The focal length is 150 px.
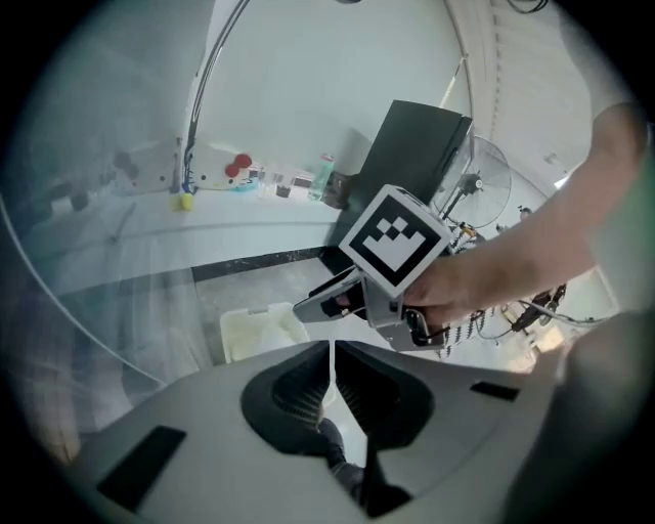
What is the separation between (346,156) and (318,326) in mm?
1045

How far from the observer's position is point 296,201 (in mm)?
733

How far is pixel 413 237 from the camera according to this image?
0.341 feet

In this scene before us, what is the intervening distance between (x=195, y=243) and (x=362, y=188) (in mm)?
838

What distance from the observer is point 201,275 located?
602 mm

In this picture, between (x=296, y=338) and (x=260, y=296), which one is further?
(x=260, y=296)

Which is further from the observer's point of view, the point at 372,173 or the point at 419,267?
the point at 372,173

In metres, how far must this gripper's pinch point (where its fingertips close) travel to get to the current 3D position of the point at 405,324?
0.075

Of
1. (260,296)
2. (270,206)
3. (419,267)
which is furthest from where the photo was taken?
(260,296)

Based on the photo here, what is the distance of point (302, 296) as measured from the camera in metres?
0.819

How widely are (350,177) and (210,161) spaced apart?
0.797 m

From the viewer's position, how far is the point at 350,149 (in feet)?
2.873

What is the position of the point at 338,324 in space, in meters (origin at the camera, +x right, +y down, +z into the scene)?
(0.045, 0.314, 0.750)

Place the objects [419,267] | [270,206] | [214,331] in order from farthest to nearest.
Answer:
[270,206]
[214,331]
[419,267]

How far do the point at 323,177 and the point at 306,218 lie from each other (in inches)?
9.40

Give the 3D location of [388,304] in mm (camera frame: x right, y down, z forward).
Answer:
(51, 36, 125)

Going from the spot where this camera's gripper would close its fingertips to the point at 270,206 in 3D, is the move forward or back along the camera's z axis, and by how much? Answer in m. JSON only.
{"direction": "forward", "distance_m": 0.520}

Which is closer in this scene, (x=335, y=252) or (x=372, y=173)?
(x=372, y=173)

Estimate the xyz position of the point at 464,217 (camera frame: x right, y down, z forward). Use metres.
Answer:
(1.365, -0.465, 1.233)

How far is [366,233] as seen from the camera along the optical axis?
11.9 cm

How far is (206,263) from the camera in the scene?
1.910 ft

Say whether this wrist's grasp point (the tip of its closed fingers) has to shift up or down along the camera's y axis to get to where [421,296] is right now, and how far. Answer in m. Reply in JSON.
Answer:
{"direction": "up", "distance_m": 0.025}

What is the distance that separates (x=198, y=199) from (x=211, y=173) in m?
0.104

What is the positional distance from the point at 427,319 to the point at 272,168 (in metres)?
0.728

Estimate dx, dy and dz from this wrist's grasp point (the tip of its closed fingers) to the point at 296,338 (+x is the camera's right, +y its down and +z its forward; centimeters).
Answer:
(-14.3, 25.3, 47.5)

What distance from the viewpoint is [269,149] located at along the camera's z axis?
2.017ft

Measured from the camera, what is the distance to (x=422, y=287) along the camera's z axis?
4.68 inches
